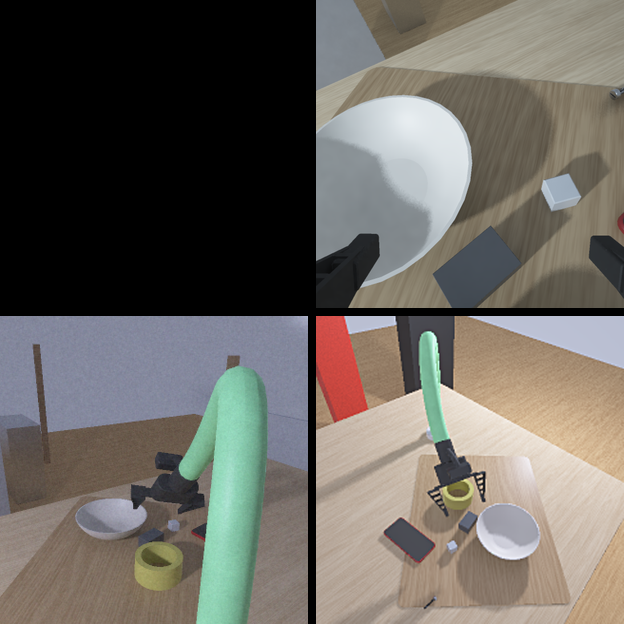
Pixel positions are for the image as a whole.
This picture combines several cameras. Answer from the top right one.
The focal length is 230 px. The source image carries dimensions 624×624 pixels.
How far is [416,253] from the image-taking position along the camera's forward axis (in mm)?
175

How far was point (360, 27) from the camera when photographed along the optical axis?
1.297 meters

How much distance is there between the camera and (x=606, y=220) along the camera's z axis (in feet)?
0.649

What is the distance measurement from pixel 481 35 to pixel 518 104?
164 millimetres

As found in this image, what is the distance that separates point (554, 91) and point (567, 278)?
0.201m

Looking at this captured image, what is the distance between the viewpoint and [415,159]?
25.8 cm

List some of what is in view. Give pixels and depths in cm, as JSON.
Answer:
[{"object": "block", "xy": [477, 270], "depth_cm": 16.8}, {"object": "bowl", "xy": [374, 184], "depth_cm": 25.1}, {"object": "cube", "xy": [560, 192], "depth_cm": 19.4}, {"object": "bolt", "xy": [618, 93], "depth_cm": 25.2}]

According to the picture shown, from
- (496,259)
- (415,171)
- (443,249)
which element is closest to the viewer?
(496,259)

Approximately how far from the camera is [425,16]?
2.233 m

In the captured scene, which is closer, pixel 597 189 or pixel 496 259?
pixel 496 259

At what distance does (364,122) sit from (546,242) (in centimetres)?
22.5

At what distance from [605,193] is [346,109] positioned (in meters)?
0.337

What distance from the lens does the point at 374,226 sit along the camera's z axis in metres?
0.225

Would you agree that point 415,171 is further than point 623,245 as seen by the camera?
Yes

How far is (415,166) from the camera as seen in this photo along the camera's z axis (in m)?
0.254

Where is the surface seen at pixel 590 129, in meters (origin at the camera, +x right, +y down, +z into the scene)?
(0.126, -0.026, 0.247)

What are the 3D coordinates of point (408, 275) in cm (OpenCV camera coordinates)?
(-5.4, 10.5, 20.1)

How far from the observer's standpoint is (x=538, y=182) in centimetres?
22.6
